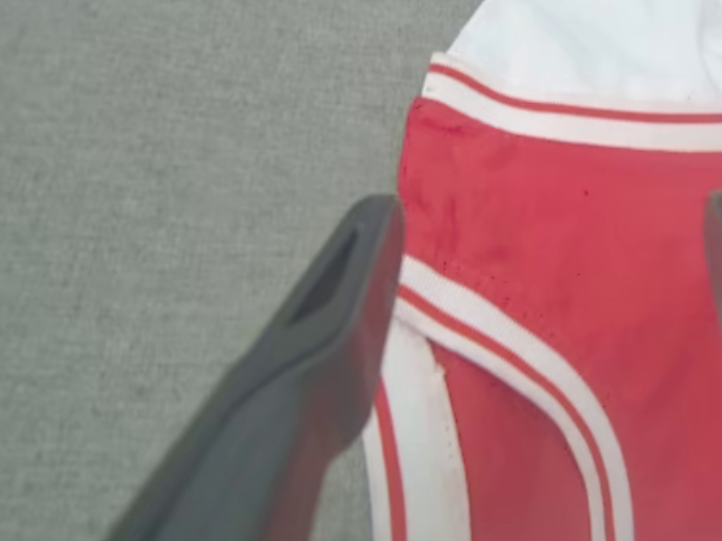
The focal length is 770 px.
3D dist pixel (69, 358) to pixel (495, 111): 139 mm
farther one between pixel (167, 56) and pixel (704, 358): Pixel (167, 56)
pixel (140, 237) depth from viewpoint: 242 mm
